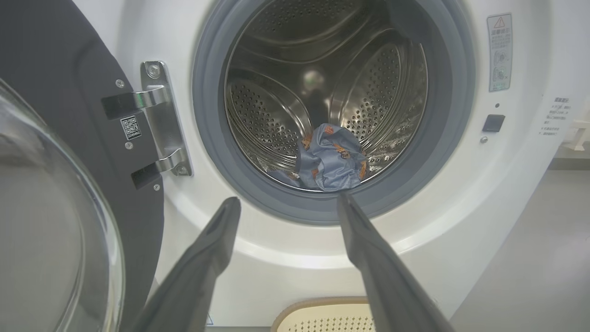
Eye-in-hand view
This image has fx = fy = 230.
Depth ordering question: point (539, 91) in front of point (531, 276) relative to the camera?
yep
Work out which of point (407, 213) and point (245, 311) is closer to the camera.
point (407, 213)
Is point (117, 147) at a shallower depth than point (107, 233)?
nope
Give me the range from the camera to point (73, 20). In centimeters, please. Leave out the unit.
16.1
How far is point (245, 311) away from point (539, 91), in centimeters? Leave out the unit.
57.0
